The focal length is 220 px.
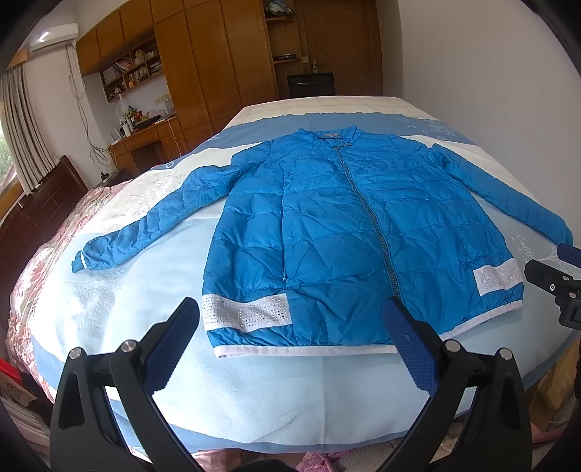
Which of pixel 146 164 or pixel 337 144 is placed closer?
pixel 337 144

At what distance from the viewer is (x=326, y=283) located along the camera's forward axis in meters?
0.241

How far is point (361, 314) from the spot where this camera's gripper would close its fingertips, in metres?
0.111

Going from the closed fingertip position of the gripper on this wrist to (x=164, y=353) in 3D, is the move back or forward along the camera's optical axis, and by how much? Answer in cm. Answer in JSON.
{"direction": "back", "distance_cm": 6.3}

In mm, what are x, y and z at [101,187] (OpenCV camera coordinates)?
(-1929, -523, 1629)

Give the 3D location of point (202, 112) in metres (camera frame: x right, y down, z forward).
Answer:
(-0.925, -1.325, 1.939)

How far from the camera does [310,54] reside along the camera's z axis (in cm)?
201.8

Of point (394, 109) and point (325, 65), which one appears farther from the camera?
point (325, 65)

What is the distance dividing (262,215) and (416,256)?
8.99 inches

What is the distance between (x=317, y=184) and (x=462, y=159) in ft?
1.233

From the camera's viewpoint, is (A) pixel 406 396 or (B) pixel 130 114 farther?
(B) pixel 130 114

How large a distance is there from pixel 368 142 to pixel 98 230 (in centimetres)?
78.7

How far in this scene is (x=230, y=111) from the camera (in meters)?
1.974

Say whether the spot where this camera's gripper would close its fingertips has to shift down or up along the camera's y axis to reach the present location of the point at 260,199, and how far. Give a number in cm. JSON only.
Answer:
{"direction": "up", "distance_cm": 10.2}

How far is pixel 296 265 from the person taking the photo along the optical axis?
27.1 centimetres

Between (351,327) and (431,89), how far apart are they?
211.8 cm

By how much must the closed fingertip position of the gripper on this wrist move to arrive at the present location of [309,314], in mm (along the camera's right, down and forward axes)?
(19, 43, 86)

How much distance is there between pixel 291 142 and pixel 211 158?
9.61 inches

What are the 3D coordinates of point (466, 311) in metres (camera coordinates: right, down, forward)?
(0.201, 0.084, 0.186)

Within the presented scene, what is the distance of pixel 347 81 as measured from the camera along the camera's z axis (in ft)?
7.497

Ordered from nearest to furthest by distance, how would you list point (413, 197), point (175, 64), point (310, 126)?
point (413, 197)
point (310, 126)
point (175, 64)

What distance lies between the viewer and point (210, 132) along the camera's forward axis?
2.113 meters

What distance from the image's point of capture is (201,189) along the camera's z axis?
0.425 metres

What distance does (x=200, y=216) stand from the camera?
0.411 metres

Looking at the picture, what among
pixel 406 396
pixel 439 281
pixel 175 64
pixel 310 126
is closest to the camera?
pixel 406 396

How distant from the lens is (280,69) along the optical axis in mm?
1871

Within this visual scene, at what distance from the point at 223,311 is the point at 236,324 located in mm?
19
